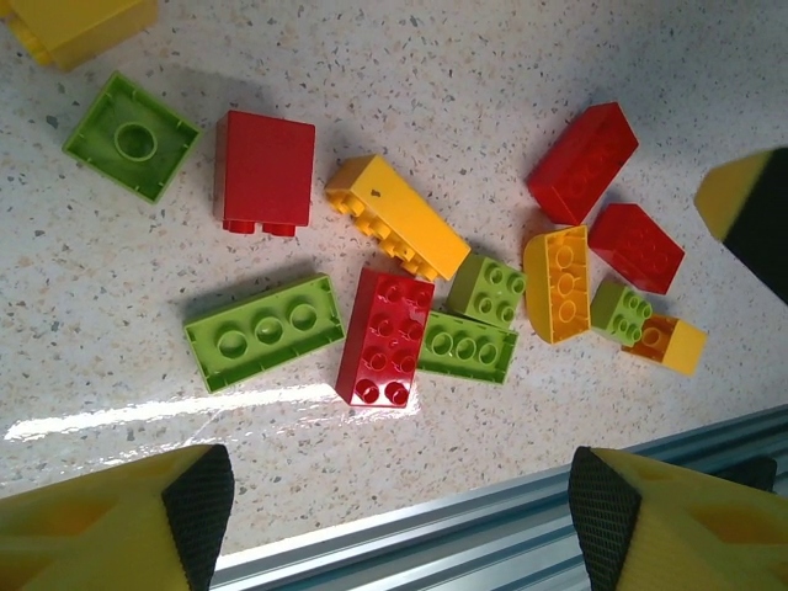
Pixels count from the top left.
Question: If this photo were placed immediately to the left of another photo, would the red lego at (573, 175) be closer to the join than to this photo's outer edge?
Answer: yes

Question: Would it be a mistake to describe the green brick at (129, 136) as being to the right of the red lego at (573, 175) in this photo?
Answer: yes

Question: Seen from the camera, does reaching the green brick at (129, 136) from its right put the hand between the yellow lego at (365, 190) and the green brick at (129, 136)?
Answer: yes

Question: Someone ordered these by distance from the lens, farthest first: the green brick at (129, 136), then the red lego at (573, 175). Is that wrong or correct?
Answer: wrong

